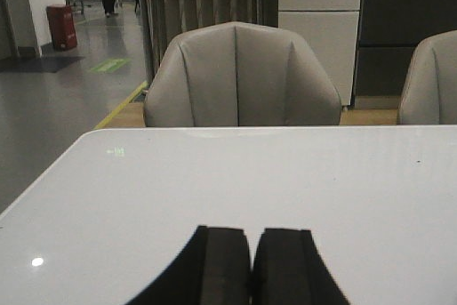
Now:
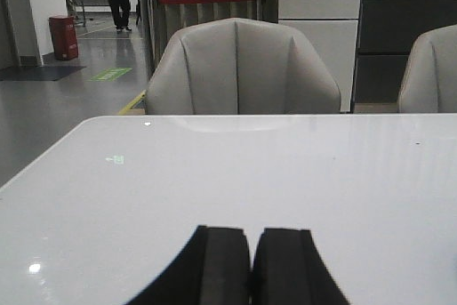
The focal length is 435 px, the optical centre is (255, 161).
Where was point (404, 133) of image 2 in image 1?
[405, 148]
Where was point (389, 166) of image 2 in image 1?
[390, 188]
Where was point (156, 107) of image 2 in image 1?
[155, 114]
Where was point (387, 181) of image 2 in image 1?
[387, 206]
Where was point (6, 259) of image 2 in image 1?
[9, 298]
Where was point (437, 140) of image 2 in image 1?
[438, 157]
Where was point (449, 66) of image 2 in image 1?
[451, 73]
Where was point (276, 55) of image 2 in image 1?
[276, 61]
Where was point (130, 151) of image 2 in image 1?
[130, 170]
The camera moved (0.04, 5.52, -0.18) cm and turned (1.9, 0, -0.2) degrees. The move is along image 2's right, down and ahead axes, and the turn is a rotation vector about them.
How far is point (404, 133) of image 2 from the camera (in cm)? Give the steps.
Same point in image 1: (405, 148)
Lens distortion: small
With the camera's turn undone = (405, 148) rotated by (-1.9, 0, 0.2) degrees = (405, 163)
Parallax in y = 163 - 133 = 30 px
Pixels from centre = 163 - 161 = 2 px
Depth = (focal length * move down - pixels from centre * move ahead) / parallax = (435 * 5.52 - 2 * (-0.18)) / 30 = (2401.2 - (-0.36)) / 30 = 2401.56 / 30 = 80.1 cm
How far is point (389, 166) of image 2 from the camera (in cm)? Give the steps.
Same point in image 1: (390, 188)
Lens distortion: small
With the camera's turn undone = (390, 188) rotated by (-1.9, 0, 0.2) degrees = (390, 203)
Parallax in y = 203 - 166 = 37 px
Pixels from centre = 203 - 161 = 42 px
Depth = (focal length * move down - pixels from centre * move ahead) / parallax = (435 * 5.52 - 42 * (-0.18)) / 37 = (2401.2 - (-7.56)) / 37 = 2408.76 / 37 = 65.1 cm
